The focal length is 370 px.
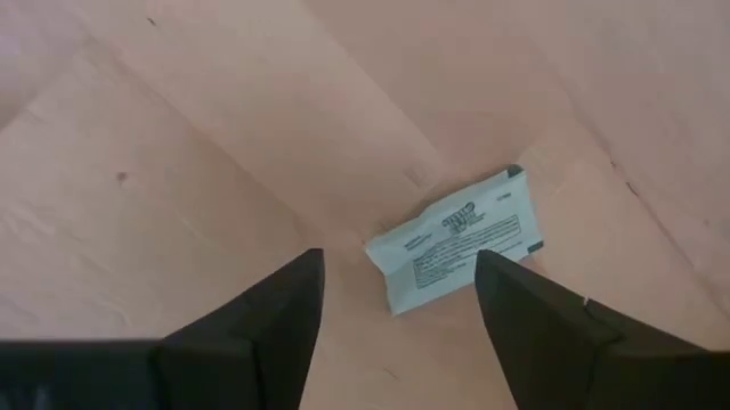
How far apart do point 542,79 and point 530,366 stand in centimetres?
9.1

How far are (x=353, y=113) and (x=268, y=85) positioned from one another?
26 mm

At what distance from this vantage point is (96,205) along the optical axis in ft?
0.351

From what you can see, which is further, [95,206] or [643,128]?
[643,128]

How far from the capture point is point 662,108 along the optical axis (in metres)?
0.131

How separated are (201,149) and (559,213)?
0.122 m

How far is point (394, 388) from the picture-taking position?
0.134 meters

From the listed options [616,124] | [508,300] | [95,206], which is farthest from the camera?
[616,124]

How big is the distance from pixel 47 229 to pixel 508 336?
128 millimetres

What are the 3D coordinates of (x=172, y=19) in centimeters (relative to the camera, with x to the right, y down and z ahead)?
(-5.3, -5.1, 10.1)

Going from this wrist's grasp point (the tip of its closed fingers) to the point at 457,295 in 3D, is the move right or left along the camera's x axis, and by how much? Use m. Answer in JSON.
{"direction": "right", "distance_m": 0.023}

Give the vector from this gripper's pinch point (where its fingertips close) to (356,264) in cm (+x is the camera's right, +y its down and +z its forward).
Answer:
(-1.3, 0.2, 1.4)

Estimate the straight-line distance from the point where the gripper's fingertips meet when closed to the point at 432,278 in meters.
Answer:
0.022

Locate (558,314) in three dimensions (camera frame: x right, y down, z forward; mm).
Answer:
(35, 20, 67)

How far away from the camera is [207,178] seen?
11.1 centimetres

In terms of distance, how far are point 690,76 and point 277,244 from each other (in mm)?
155

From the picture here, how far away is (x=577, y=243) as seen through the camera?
0.136 meters

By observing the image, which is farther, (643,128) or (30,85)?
(643,128)

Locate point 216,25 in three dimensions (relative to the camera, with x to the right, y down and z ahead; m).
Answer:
(-0.042, -0.050, 0.103)

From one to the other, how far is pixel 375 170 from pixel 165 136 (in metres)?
0.063

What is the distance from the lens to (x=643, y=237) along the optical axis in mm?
140

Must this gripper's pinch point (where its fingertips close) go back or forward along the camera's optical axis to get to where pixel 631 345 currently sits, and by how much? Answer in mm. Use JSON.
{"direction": "back", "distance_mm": 54}

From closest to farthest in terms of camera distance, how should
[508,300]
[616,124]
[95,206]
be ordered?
[508,300]
[95,206]
[616,124]

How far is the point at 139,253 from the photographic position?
11.1 cm

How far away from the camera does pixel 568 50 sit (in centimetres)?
12.2

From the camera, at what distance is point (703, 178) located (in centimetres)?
13.9

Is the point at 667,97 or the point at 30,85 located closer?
the point at 30,85
